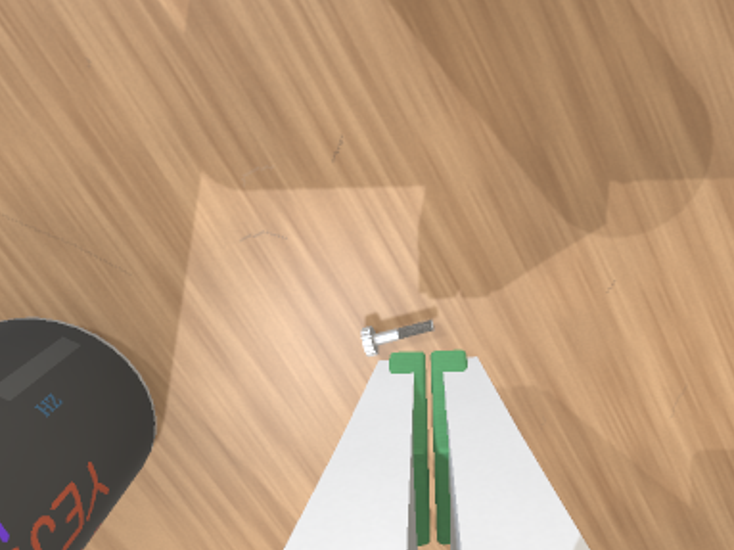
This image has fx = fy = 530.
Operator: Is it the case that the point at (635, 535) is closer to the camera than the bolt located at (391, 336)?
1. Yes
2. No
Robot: 2. No
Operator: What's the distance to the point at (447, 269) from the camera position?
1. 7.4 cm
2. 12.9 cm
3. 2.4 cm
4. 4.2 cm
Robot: 2. 12.9 cm
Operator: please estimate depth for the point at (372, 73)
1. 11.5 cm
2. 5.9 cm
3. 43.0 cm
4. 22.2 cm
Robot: 1. 11.5 cm
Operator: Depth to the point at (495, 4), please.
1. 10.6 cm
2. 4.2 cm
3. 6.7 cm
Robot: 1. 10.6 cm
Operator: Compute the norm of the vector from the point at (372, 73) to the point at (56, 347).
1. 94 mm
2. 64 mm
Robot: 1. 94 mm
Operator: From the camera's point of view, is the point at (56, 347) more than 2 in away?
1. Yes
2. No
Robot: 1. Yes
